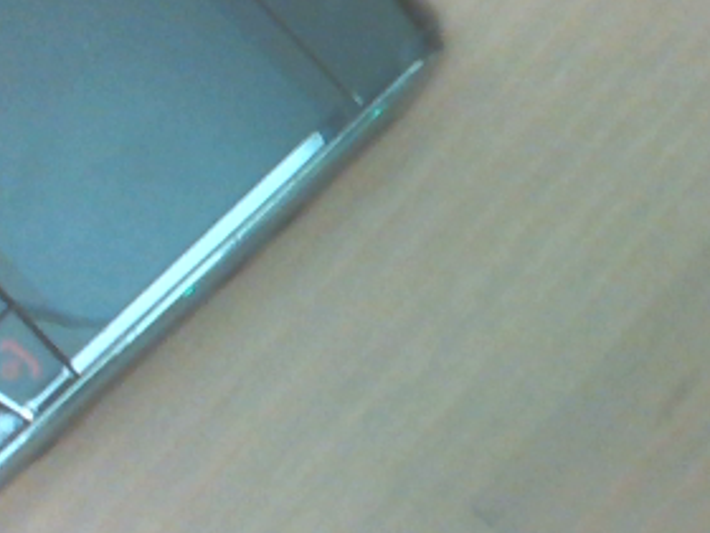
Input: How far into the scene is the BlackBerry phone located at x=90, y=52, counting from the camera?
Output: That's 21.8 cm.
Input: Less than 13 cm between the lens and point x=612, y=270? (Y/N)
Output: N
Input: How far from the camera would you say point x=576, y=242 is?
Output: The depth is 21.6 cm.
